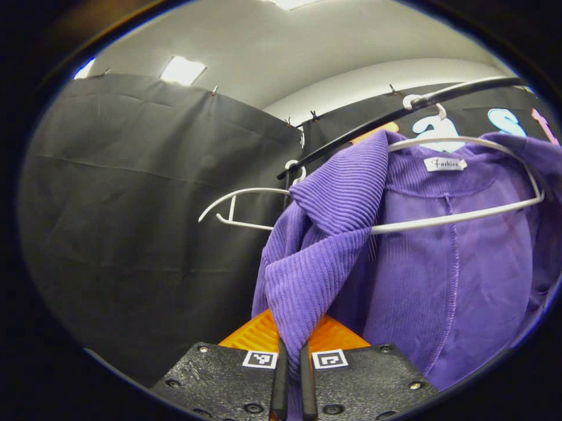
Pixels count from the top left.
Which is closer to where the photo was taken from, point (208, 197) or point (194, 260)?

Point (194, 260)

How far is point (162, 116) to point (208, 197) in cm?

50.1 centimetres

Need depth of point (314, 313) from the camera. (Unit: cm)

9.0 centimetres

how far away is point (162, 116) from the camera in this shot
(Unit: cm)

61.2 centimetres

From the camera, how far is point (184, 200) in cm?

63.7 centimetres

